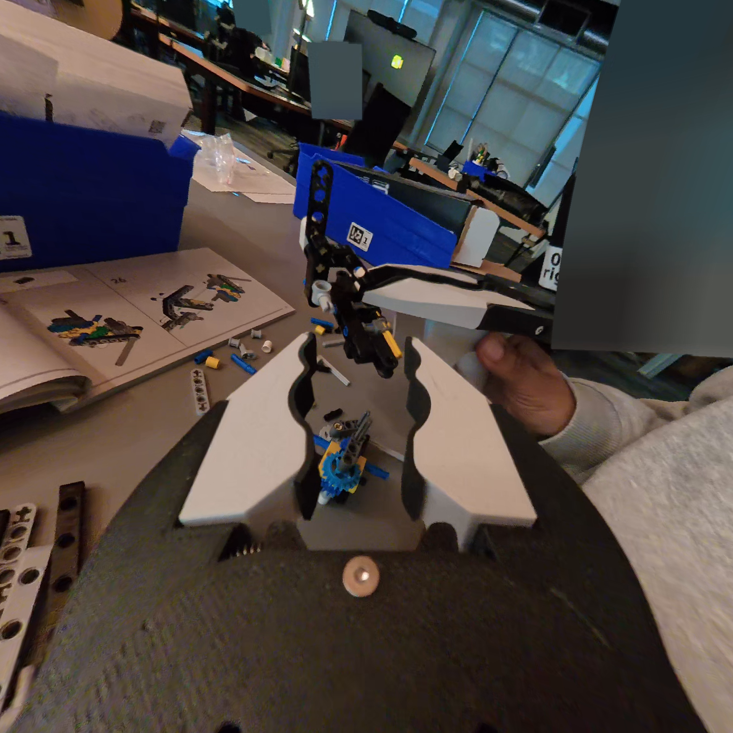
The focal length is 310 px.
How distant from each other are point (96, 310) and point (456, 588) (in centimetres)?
27.5

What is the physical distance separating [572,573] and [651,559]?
0.165 meters

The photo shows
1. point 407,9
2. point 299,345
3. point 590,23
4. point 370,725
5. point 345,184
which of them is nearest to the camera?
point 370,725

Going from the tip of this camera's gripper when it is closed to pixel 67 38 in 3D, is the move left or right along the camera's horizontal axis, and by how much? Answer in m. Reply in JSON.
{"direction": "left", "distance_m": 0.171}

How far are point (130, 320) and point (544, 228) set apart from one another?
183.3 cm

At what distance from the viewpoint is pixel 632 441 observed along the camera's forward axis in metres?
0.234

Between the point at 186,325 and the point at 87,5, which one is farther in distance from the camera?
the point at 87,5

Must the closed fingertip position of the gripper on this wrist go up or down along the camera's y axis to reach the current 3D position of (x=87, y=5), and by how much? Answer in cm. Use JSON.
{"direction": "up", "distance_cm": 31.9}

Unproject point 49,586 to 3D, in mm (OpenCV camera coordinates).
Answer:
(-121, 84, 118)

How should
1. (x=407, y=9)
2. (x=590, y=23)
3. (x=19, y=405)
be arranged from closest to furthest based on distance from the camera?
(x=19, y=405), (x=590, y=23), (x=407, y=9)

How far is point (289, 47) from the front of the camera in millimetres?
4952

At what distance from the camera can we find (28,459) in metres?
0.145

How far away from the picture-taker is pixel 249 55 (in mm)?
1906

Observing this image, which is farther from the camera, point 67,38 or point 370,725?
point 67,38

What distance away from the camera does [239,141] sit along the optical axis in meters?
3.316

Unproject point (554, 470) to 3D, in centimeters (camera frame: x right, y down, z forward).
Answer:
(4.5, 2.5, 7.3)

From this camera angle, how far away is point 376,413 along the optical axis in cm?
25.8

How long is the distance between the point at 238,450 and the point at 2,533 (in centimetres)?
12.8

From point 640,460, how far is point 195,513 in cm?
26.3

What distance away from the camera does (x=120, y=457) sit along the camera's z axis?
16.1 cm

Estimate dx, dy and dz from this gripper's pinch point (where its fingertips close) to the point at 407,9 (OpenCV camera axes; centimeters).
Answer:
(65.5, -574.3, 480.5)

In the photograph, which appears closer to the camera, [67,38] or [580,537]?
[580,537]

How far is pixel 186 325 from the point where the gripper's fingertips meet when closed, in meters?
0.167

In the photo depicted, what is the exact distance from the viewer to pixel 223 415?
87mm

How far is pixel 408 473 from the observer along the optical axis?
0.077 meters

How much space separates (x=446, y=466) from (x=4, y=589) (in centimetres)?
16.7

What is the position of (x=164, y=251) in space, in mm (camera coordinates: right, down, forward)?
(-195, -111, 297)
